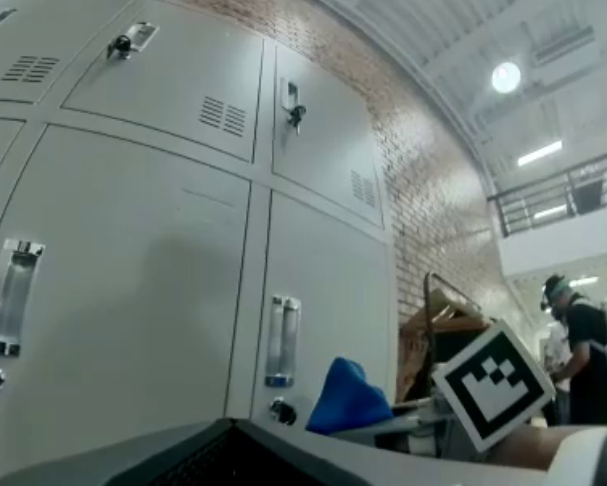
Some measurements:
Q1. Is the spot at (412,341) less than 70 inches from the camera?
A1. yes

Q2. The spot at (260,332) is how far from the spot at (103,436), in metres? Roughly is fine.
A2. 0.19 metres

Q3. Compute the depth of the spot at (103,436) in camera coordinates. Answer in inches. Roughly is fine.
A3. 5 inches

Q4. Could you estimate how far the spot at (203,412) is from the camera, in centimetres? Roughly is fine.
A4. 18 centimetres

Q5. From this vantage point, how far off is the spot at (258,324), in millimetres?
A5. 258 millimetres

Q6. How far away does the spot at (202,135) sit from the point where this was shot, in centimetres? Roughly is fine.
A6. 31 centimetres

